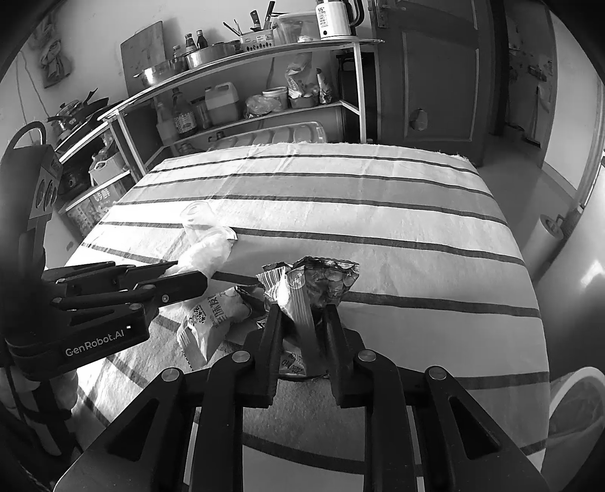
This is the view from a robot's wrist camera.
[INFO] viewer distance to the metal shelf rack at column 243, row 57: 61.8 cm
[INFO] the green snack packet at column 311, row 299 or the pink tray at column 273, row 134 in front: the green snack packet
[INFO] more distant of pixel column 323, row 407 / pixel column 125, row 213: pixel column 125, row 213
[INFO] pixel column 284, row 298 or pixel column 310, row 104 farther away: pixel column 310, row 104
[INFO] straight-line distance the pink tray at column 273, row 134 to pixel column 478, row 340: 105.3 cm
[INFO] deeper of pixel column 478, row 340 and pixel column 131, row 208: pixel column 131, row 208
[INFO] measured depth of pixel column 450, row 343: 11.2 cm
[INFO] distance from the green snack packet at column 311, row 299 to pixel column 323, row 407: 6.0 cm
